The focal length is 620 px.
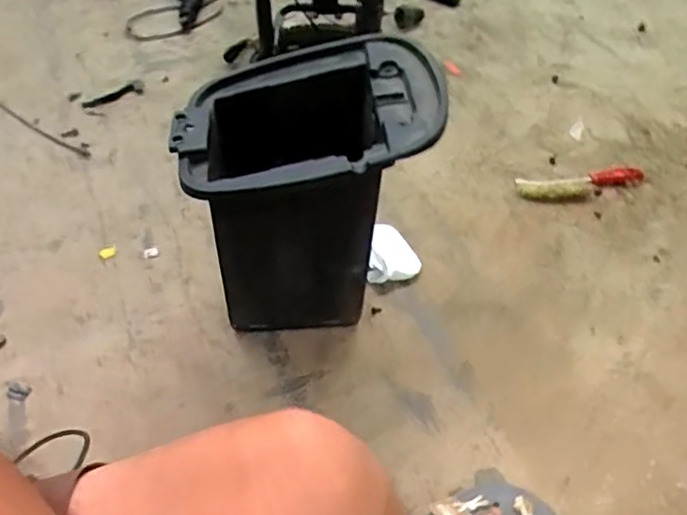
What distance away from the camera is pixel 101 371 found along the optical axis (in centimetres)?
81.5

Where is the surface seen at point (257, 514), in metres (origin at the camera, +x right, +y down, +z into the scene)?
(-0.038, 0.114, 0.271)

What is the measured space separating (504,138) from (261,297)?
0.613 meters

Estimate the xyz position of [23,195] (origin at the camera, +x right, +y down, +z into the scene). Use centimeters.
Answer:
(-53.6, -10.5, 101.4)

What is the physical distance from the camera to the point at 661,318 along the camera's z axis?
0.909 m

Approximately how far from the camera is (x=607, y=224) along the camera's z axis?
103.2 centimetres

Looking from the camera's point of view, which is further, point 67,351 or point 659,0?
point 659,0

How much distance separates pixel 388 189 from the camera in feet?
3.503

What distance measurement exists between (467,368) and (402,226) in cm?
27.4

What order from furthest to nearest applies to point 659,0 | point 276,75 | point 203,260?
point 659,0 > point 203,260 > point 276,75

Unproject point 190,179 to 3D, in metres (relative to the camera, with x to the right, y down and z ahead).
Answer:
(-0.156, -0.080, 0.622)

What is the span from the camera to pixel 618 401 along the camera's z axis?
0.811 metres

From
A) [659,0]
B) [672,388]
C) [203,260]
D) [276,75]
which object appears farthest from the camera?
[659,0]

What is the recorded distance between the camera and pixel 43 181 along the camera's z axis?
103.1 centimetres

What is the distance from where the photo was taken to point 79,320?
88.5 centimetres

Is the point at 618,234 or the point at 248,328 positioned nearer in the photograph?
the point at 248,328

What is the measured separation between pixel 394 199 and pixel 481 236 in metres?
0.163

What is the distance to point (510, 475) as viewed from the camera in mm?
746

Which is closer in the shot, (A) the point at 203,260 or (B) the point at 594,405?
(B) the point at 594,405

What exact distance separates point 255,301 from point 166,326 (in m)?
0.144

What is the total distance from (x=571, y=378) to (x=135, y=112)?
32.60 inches

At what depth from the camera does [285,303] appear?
0.812m

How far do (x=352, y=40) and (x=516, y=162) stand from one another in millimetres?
487
